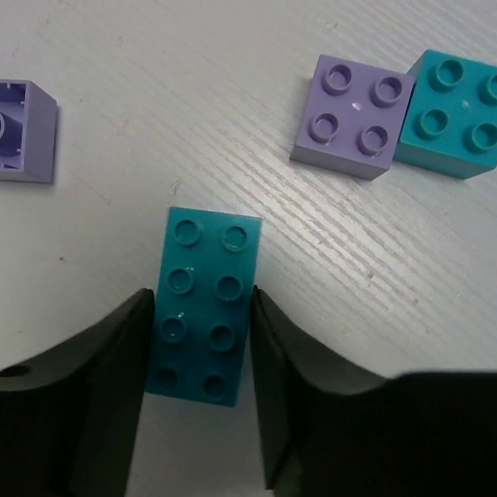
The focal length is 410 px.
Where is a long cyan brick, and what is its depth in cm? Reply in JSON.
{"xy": [203, 295], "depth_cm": 13.0}
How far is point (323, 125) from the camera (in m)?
0.129
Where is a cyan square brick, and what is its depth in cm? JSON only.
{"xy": [459, 100], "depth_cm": 12.6}
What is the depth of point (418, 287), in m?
0.145
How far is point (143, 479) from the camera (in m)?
0.153
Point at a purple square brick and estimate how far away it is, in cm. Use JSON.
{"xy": [350, 116], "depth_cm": 12.9}
